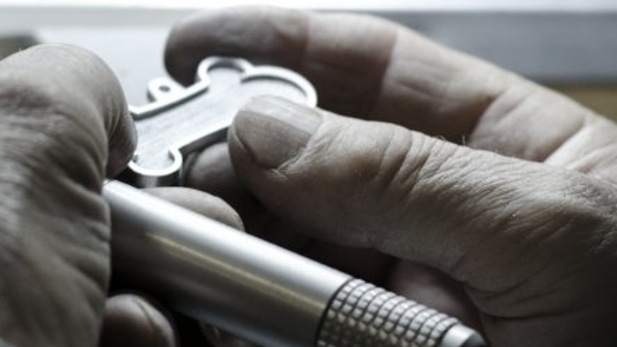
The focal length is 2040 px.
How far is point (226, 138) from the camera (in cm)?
50.8
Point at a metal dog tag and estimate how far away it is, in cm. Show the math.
Location: (201, 114)
Endpoints: (127, 166), (280, 67)
Apparent size = sqrt((280 - 127)^2 + (166 - 67)^2) = 182 px
Real size: about 4.6 cm
Depth = focal length * real size / apparent size = 2040 * 4.6 / 182 = 51.6 cm
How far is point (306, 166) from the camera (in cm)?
48.7
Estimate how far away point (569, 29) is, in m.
0.623
